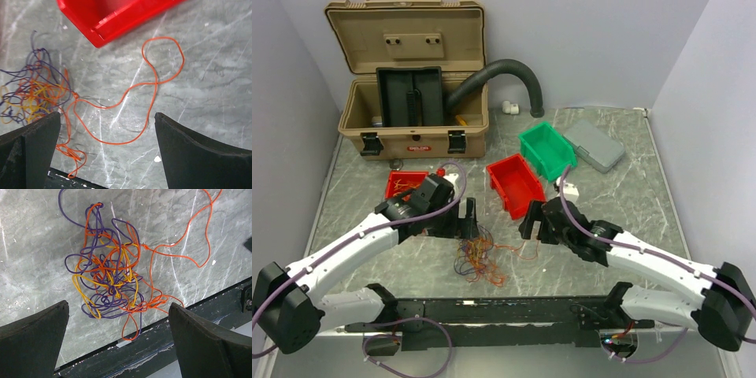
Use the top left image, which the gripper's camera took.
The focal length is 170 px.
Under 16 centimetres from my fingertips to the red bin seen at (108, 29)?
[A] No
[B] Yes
B
